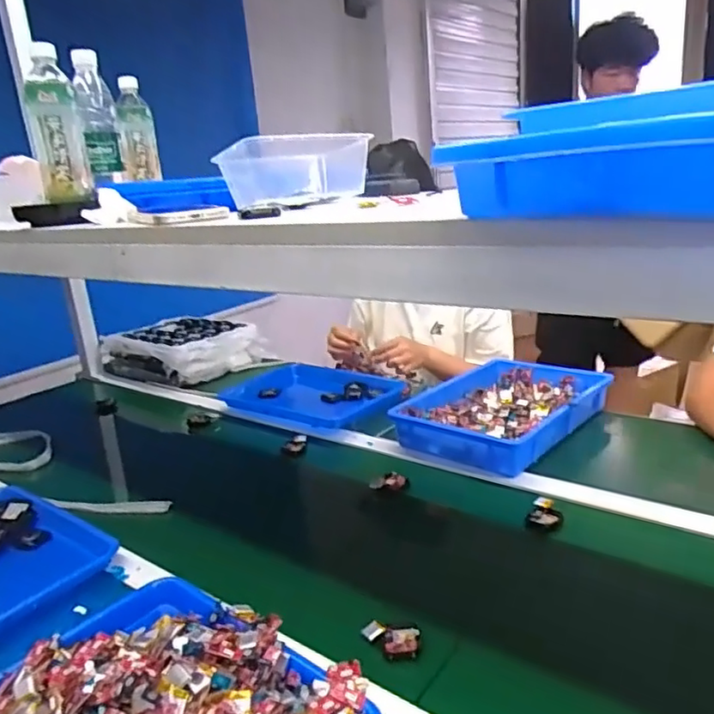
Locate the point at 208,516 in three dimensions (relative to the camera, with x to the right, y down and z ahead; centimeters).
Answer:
(-22.4, 23.9, 92.7)

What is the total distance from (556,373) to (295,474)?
522mm

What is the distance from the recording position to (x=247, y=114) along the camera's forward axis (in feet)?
7.633

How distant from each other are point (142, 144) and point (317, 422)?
548mm

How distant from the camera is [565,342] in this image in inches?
84.73

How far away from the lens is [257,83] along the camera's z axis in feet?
7.831

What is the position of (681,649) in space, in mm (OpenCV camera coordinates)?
(378, 340, 717)

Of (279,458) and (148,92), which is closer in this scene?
(279,458)

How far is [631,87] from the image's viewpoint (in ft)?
5.667

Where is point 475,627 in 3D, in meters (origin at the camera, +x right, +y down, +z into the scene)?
(0.144, 0.327, 0.745)

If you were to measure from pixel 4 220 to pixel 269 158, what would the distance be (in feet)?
1.581

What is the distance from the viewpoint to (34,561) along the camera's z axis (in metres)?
0.824

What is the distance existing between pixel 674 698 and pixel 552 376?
1.880 feet

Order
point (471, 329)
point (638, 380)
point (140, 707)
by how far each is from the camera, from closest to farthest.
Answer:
point (140, 707) → point (471, 329) → point (638, 380)

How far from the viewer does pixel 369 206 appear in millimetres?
562

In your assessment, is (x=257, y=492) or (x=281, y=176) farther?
(x=257, y=492)

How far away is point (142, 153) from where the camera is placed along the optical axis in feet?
3.301

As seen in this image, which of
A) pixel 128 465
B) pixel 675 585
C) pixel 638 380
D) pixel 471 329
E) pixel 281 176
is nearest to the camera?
pixel 281 176

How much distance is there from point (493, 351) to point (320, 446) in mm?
455

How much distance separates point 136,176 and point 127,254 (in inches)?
17.96

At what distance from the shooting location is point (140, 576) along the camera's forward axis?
0.757 m

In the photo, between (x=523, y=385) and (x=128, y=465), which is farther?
(x=128, y=465)

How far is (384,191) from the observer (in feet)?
2.481
